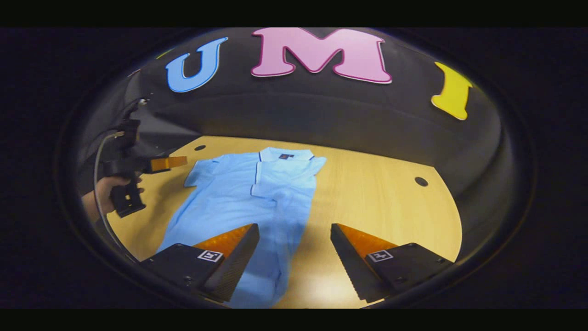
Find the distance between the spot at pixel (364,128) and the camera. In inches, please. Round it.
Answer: The depth is 15 in.
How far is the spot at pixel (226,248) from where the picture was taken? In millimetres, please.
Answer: Roughly 86 mm from the viewpoint.
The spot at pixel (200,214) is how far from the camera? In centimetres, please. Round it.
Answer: Around 27 cm.
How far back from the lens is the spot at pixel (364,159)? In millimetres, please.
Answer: Around 473 mm.
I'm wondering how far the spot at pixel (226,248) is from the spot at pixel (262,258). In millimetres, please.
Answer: Somewhere around 158 mm.
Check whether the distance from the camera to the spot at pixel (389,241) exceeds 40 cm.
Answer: no
